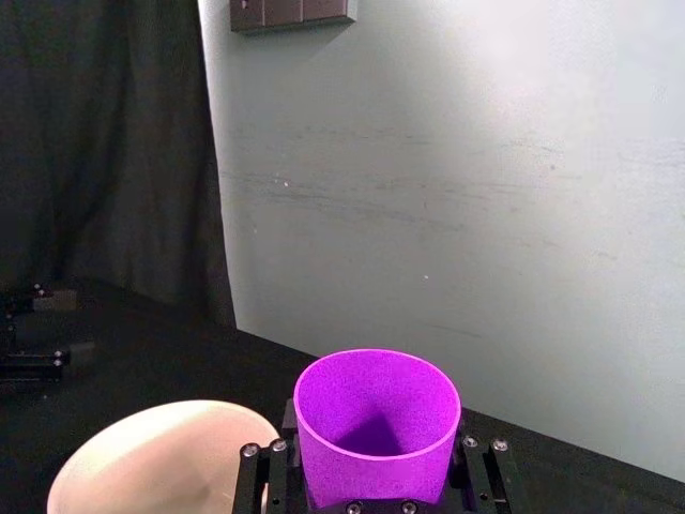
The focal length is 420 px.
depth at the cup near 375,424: 16cm
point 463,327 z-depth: 75cm
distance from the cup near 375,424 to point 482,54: 65cm
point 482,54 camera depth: 64cm
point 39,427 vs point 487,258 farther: Point 487,258
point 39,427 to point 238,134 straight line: 68cm
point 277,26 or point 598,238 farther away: Point 277,26
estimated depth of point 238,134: 92cm
